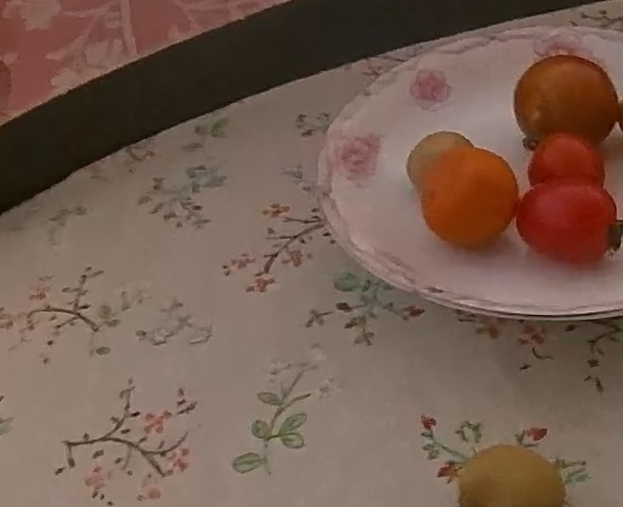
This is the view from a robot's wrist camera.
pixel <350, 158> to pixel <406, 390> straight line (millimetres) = 102
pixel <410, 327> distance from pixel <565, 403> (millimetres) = 62
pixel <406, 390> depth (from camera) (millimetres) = 226
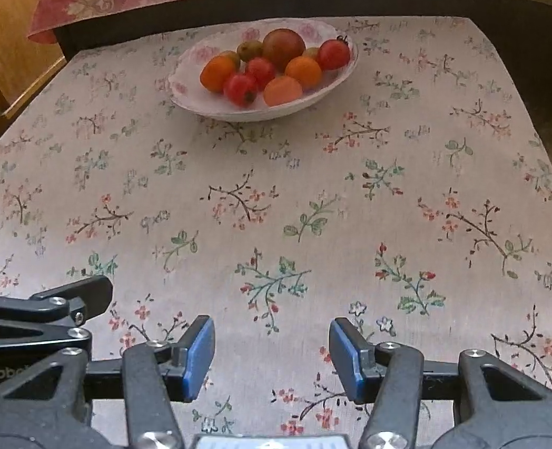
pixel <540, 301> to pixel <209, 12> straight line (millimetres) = 489
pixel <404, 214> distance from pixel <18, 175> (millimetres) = 375
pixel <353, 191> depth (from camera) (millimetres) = 270
